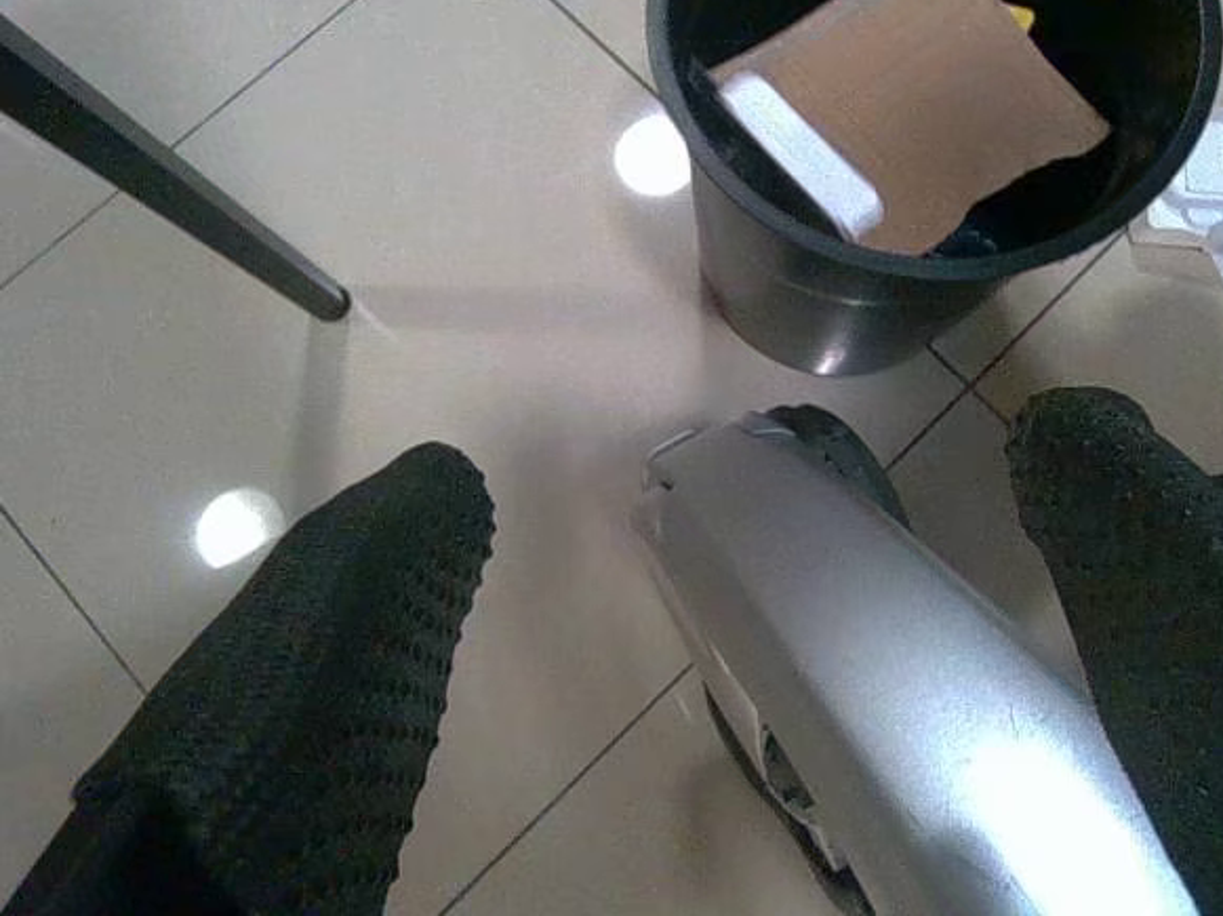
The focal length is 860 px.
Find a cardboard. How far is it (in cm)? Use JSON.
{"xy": [914, 72], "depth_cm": 46.1}
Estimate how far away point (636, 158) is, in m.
0.66
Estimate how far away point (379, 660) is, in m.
0.07
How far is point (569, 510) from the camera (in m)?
0.61
